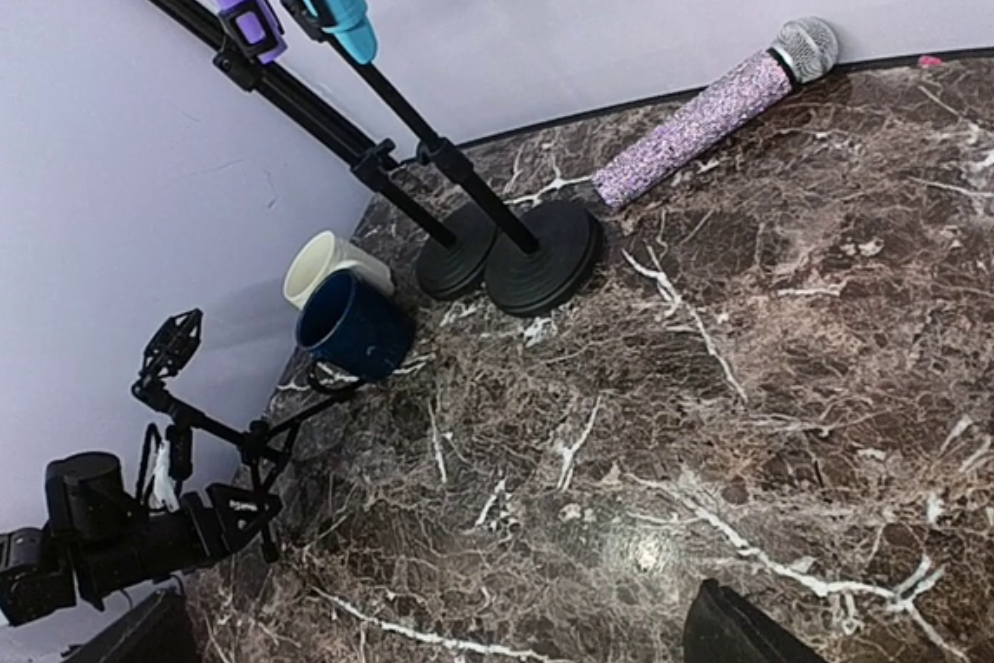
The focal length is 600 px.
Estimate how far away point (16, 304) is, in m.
0.583
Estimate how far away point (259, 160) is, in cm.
77.9
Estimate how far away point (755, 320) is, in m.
0.339
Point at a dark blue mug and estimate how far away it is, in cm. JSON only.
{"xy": [349, 327], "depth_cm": 53.7}
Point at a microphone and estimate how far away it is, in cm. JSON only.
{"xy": [800, 54], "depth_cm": 36.1}
